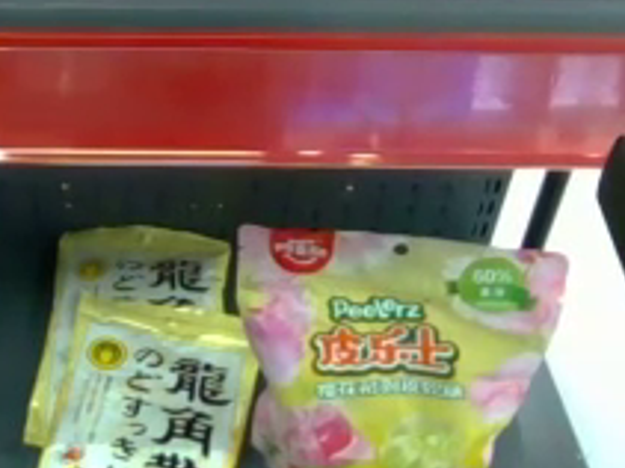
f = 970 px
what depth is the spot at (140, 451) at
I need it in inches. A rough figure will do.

Depth: 26 in.

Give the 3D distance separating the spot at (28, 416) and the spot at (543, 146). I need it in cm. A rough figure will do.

Close to 48 cm.

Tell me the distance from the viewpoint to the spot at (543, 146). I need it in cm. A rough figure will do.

Maybe 31 cm.

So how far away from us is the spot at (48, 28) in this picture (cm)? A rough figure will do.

The spot at (48, 28) sits about 28 cm away.

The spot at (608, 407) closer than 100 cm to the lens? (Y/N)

N

